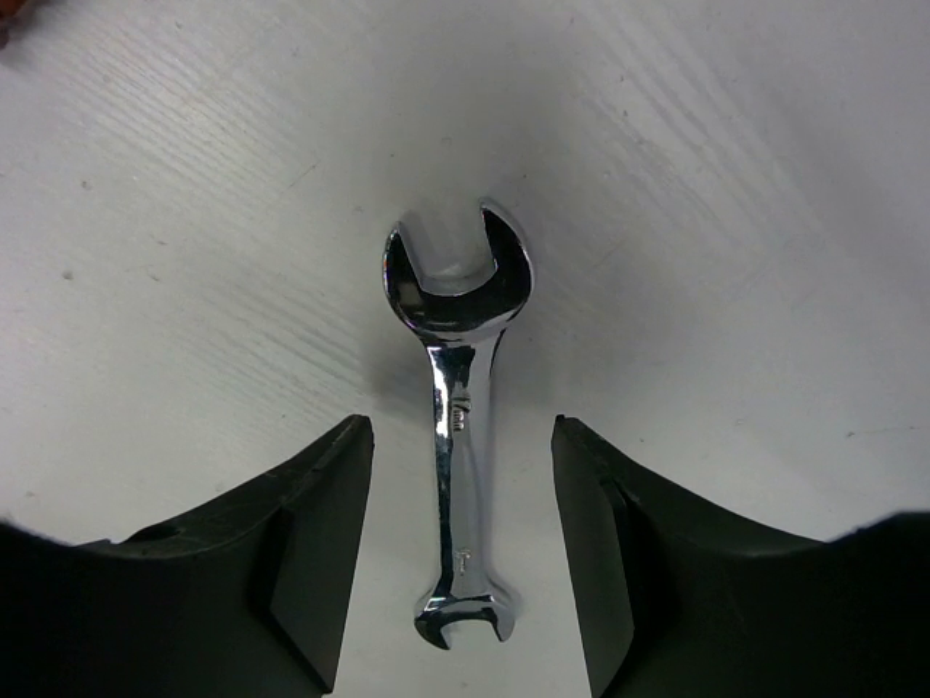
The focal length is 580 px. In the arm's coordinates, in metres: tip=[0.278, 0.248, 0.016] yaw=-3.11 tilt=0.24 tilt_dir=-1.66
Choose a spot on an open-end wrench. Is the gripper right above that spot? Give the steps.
Open-end wrench: at (457, 423)
Going straight down, the gripper lands at: (459, 407)
Offset right in the image: about 0.000 m
Offset up in the image: about -0.006 m
Image right, in the arm's axes = (cos(yaw), sin(yaw)) = (cos(-3.11), sin(-3.11)) = (-1.000, -0.032)
Image up, in the arm's axes = (-sin(yaw), cos(yaw)) = (0.032, -1.000)
Move = offset right * image right + offset up * image up = 0.000 * (-1.000, -0.032) + (-0.006) * (0.032, -1.000) = (0.000, 0.006) m
New position = tip + move = (0.278, 0.248) + (0.000, 0.006) = (0.278, 0.254) m
Length of the move = sqrt(0.000^2 + 0.006^2) = 0.006 m
Lined up (within 0.02 m)? 0.006 < 0.02, so yes
